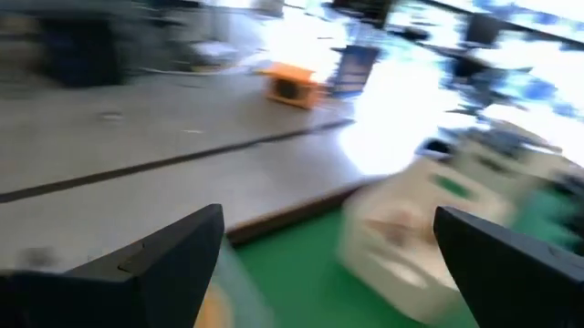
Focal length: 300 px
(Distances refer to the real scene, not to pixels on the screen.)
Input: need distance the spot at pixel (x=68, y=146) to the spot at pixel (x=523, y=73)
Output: roughly 3202 mm
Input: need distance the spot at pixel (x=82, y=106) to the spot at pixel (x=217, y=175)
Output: roughly 1269 mm
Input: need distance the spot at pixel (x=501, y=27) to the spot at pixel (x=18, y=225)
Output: roughly 2978 mm
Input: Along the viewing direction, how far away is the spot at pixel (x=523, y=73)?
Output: That's 2218 mm.
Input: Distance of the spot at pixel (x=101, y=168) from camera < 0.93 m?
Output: no
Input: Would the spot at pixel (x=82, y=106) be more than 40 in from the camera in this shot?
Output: yes
